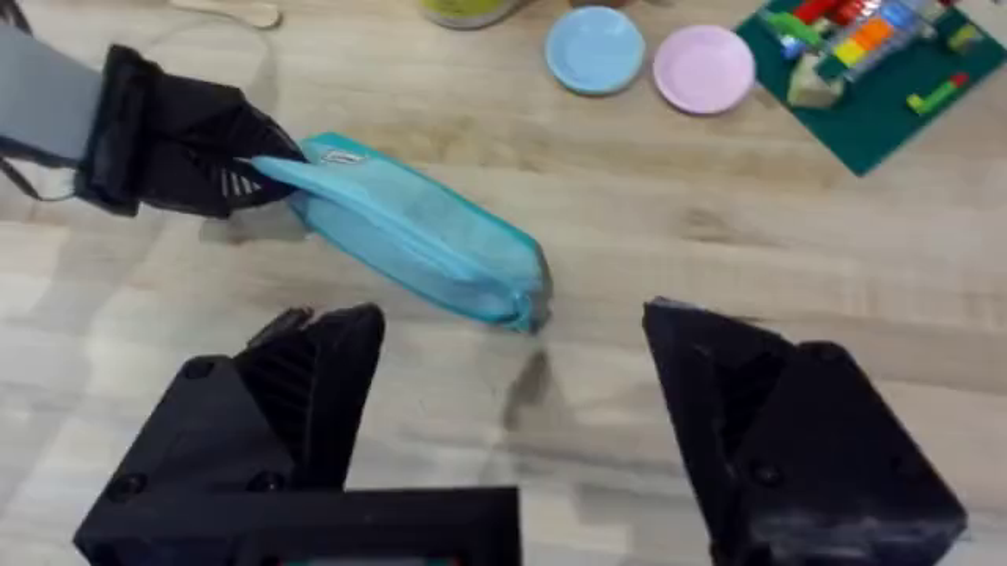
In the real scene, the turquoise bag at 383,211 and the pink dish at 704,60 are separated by 29 centimetres, point to point.
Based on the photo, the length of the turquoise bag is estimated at 21 centimetres.
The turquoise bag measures 8 centimetres across.
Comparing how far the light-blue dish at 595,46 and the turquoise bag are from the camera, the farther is the light-blue dish.
